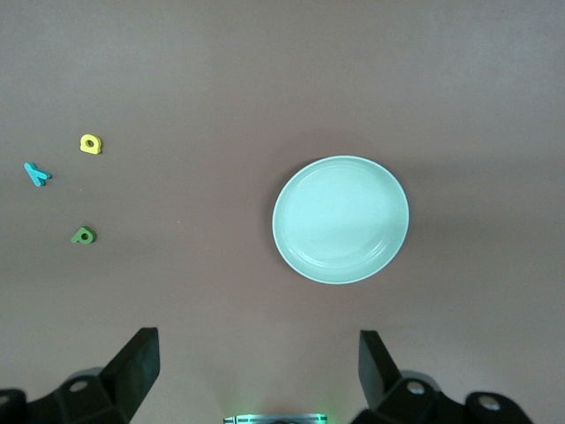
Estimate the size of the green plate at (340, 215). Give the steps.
Real size ~ 19.5 cm
Edges: (273, 219), (408, 219)
Size in pixels = 408 - 273 = 135 px
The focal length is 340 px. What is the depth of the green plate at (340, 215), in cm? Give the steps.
Depth = focal length * real size / size in pixels = 340 * 19.5 / 135 = 49.1 cm
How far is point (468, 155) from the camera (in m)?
0.486
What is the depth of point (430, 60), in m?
0.445
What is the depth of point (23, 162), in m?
0.481
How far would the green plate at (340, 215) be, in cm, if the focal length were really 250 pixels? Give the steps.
Depth = focal length * real size / size in pixels = 250 * 19.5 / 135 = 36.1 cm
